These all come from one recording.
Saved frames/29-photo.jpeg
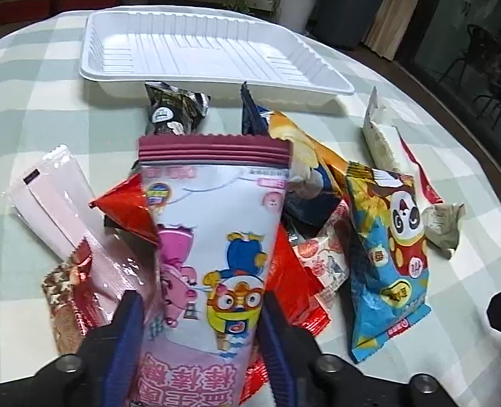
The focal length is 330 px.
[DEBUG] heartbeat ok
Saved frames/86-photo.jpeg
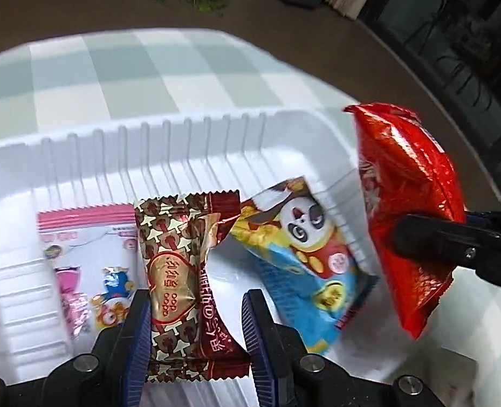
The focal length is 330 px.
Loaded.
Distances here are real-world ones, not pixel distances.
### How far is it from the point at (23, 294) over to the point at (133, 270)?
68 mm or so.

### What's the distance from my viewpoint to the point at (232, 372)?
106 mm.

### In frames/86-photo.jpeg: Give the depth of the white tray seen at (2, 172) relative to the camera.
The depth is 154 mm.

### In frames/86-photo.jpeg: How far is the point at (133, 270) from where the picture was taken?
Maybe 136 mm.

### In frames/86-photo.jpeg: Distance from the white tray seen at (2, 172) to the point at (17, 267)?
The distance is about 58 mm.

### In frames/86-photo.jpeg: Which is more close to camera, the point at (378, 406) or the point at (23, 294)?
The point at (378, 406) is in front.

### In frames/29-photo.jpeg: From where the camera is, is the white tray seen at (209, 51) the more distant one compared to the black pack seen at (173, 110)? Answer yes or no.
yes

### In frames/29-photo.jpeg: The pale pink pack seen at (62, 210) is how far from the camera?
The pale pink pack seen at (62, 210) sits about 167 mm away.

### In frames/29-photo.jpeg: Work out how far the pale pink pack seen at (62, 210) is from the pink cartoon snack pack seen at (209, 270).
That's roughly 120 mm.

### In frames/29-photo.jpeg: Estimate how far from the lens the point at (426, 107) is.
The depth is 1919 mm.

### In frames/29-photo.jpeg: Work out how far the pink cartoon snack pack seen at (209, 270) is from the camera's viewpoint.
93 mm or so.

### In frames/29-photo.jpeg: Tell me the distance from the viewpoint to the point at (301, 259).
I'd say 185 mm.

